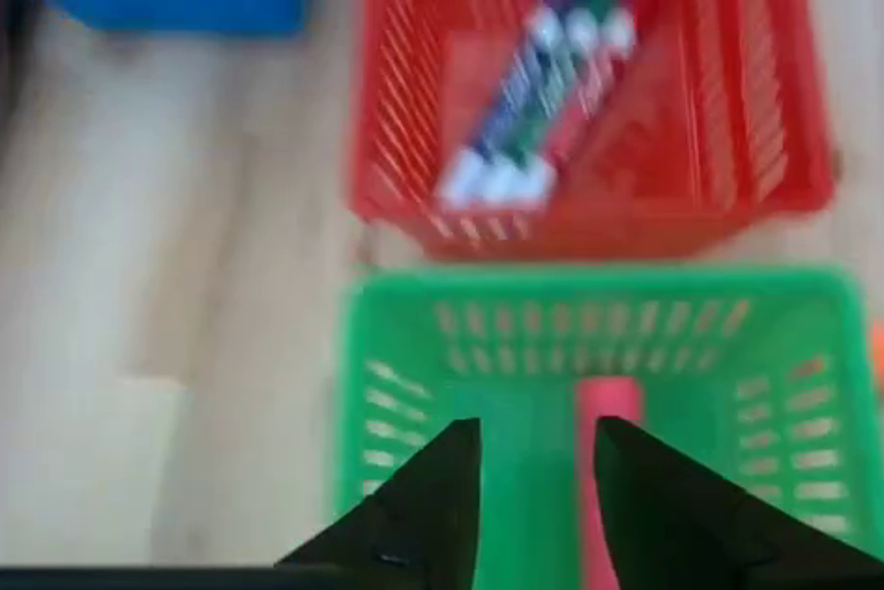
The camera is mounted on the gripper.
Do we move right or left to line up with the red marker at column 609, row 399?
The red marker at column 609, row 399? right.

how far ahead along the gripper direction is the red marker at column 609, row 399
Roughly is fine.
6 cm ahead.

